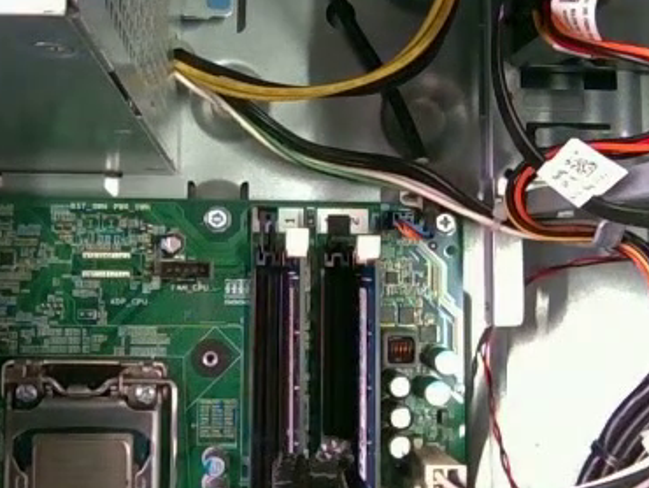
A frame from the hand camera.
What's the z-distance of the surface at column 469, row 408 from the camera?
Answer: 23.6 cm from the camera.
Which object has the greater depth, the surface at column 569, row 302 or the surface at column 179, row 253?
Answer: the surface at column 569, row 302
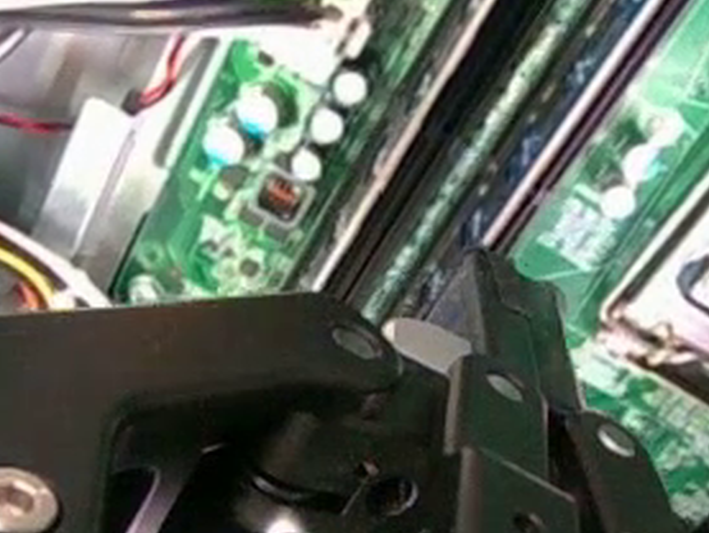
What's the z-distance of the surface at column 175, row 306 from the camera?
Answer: 10.6 cm from the camera.
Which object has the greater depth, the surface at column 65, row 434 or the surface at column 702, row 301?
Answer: the surface at column 702, row 301
